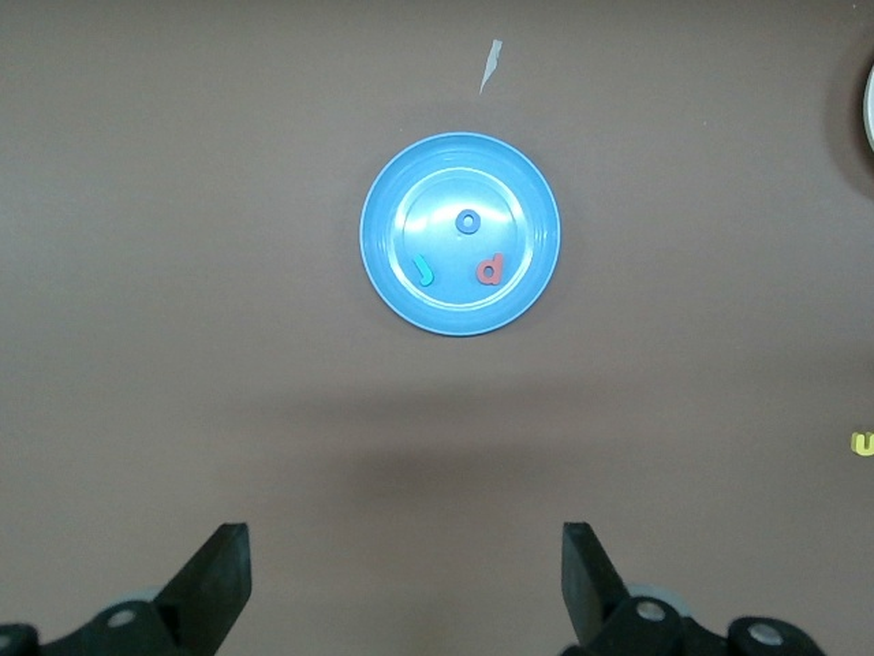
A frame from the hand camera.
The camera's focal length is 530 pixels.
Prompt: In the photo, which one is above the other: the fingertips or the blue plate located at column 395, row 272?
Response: The blue plate located at column 395, row 272 appears above the fingertips in the photo.

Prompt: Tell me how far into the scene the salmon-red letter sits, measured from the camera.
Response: 54.1cm.

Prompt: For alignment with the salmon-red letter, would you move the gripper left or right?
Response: right

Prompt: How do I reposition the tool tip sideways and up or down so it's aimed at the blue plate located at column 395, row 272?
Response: Move 3.7cm to the left and 9.1cm up.

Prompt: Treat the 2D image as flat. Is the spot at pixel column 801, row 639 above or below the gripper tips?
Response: The spot at pixel column 801, row 639 appears below the gripper tips in the 2D image.

